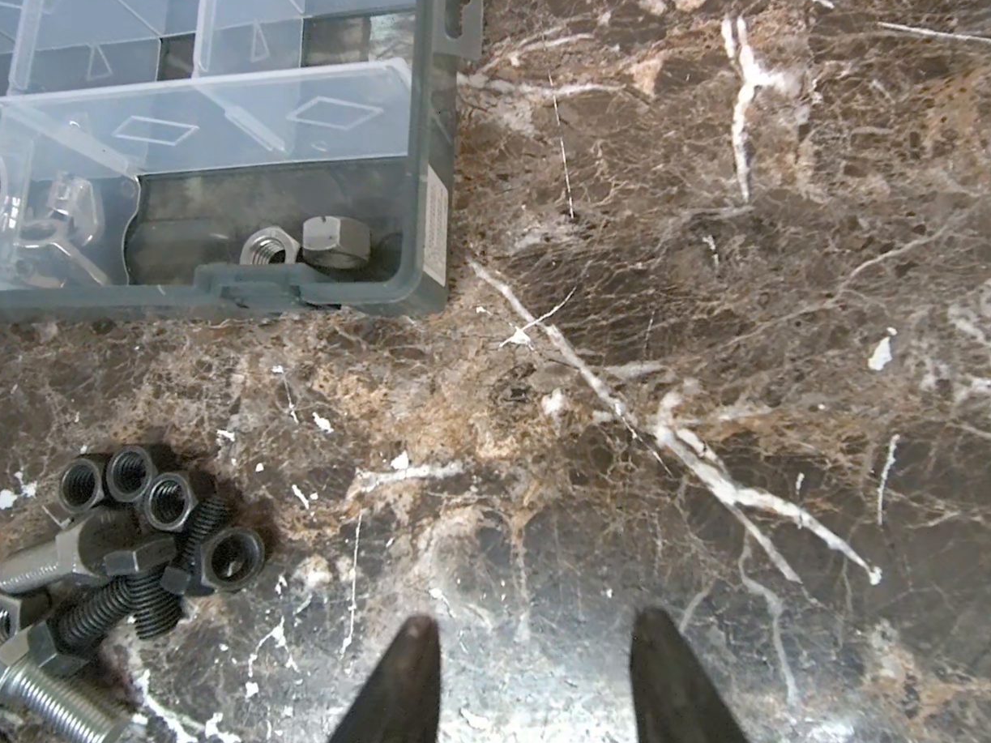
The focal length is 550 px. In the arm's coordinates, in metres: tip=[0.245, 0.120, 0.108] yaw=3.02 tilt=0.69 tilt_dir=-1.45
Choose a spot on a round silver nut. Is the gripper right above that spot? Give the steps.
Round silver nut: at (271, 245)
Spot straight below the gripper: (589, 543)
Error right in the image ≈ -0.123 m
Error up in the image ≈ 0.105 m
Image right, in the arm's axes = (cos(yaw), sin(yaw)) = (cos(3.02), sin(3.02)) = (-0.993, 0.121)
Image up, in the arm's axes = (-sin(yaw), cos(yaw)) = (-0.121, -0.993)
Move = error right * image right + error up * image up = -0.123 * (-0.993, 0.121) + 0.105 * (-0.121, -0.993) = (0.109, -0.119) m
Goal = tip + move = (0.245, 0.120) + (0.109, -0.119) = (0.354, 0.001) m
Length of the move = sqrt(0.109^2 + (-0.119)^2) = 0.161 m
Lined up (within 0.02 m)? 0.161 >= 0.02, so no
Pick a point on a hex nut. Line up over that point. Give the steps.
Hex nut: at (6, 610)
Spot straight below the gripper: (589, 543)
Error right in the image ≈ -0.224 m
Error up in the image ≈ -0.026 m
Image right, in the arm's axes = (cos(yaw), sin(yaw)) = (cos(3.02), sin(3.02)) = (-0.993, 0.121)
Image up, in the arm's axes = (-sin(yaw), cos(yaw)) = (-0.121, -0.993)
Move = error right * image right + error up * image up = -0.224 * (-0.993, 0.121) + (-0.026) * (-0.121, -0.993) = (0.226, -0.001) m
Goal = tip + move = (0.245, 0.120) + (0.226, -0.001) = (0.471, 0.119) m
Length of the move = sqrt(0.226^2 + (-0.001)^2) = 0.226 m
Lined up before moving (within 0.02 m)? 0.226 >= 0.02, so no
